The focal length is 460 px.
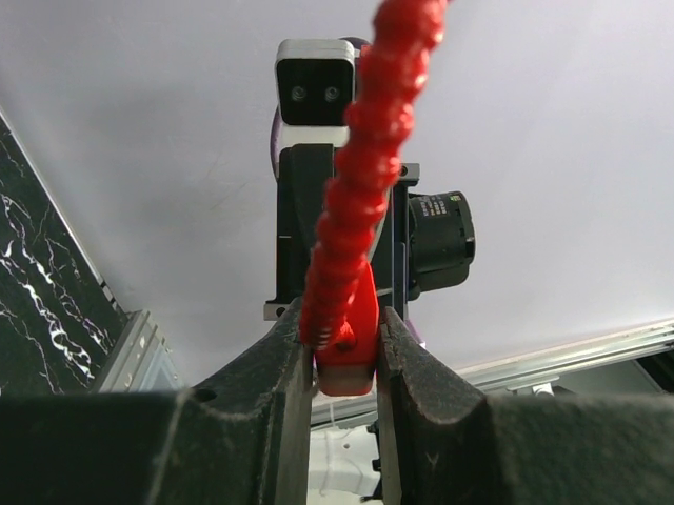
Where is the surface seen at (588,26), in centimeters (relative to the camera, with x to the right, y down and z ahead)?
(30.5, -27.4, 53.9)

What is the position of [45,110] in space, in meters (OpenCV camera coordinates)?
(-0.366, -0.178, 0.582)

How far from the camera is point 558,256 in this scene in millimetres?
728

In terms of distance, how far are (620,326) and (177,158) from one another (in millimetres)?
821

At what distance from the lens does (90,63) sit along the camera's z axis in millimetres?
557

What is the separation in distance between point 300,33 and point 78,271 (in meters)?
0.417

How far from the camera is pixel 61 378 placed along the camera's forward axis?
0.525 metres

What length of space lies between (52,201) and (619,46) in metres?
0.744

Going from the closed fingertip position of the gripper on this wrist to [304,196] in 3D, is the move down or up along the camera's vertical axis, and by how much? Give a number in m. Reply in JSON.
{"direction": "up", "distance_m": 0.047}

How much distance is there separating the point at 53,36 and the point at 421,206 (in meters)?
0.501

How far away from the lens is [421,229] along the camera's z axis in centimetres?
31.7

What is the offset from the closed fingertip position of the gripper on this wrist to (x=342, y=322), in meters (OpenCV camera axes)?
(-0.002, -0.003, -0.042)

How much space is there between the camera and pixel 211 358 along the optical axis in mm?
806

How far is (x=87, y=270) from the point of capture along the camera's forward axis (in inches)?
24.65

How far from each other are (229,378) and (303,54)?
0.201 metres

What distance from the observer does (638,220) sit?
697mm

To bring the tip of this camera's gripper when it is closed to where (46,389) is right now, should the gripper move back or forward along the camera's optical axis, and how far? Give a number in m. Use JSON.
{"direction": "forward", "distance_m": 0.350}

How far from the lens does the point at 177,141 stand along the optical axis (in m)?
0.606

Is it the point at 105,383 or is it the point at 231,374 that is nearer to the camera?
the point at 231,374

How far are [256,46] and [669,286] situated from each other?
31.13 inches

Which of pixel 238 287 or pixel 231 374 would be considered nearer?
pixel 231 374

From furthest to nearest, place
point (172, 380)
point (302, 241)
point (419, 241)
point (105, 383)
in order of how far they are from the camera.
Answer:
point (172, 380) > point (105, 383) > point (419, 241) > point (302, 241)

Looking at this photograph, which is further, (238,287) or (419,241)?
(238,287)

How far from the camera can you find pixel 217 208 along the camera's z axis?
65.6cm

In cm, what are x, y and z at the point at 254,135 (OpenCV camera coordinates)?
(-10.8, -15.4, 60.5)

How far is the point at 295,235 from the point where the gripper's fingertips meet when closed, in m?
0.100

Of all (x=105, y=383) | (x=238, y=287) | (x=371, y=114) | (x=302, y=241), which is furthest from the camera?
(x=238, y=287)
